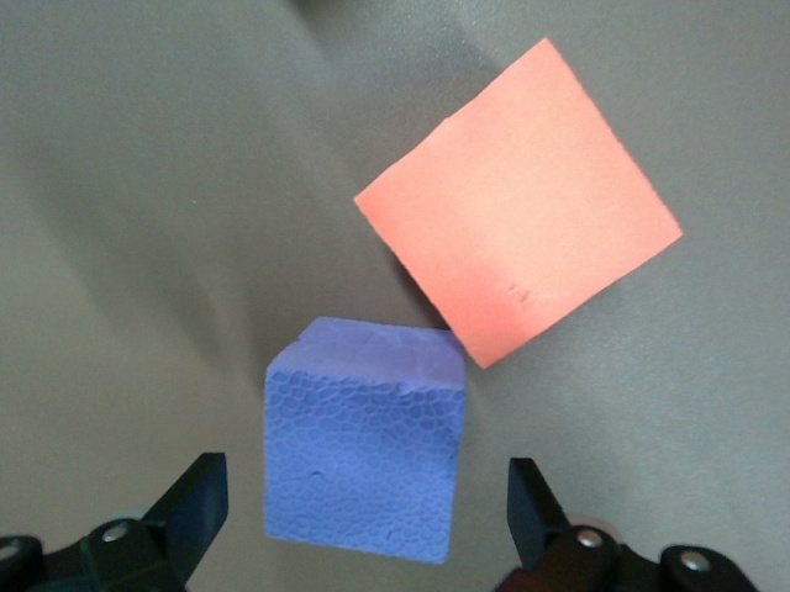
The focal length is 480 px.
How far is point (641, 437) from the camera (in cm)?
19.2
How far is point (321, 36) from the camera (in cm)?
17.3
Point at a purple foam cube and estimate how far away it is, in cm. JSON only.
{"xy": [367, 455], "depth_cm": 14.1}
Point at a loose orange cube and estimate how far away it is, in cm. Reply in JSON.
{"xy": [519, 199], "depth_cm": 12.1}
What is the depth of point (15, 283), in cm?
20.8
